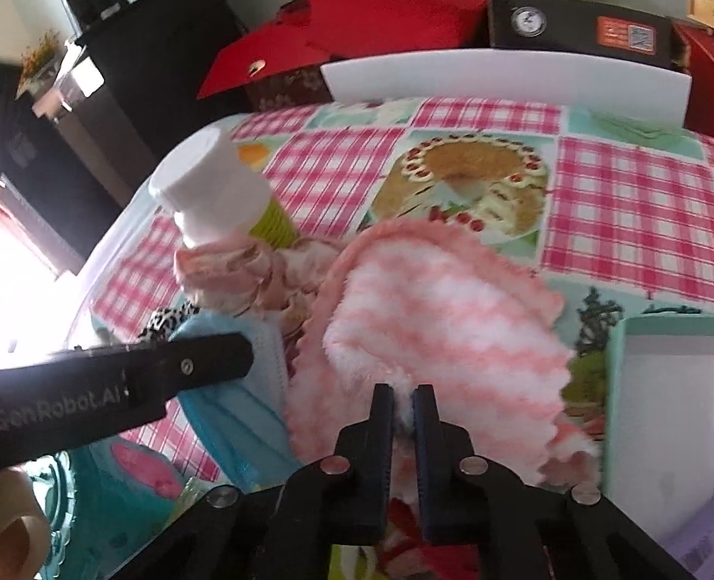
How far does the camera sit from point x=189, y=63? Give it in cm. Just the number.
55.1

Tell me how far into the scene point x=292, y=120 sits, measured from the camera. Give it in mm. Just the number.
369

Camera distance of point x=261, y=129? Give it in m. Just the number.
0.385

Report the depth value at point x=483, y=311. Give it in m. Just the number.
0.133

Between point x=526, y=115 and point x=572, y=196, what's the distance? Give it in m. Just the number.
0.100

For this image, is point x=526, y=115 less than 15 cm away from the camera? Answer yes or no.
No.

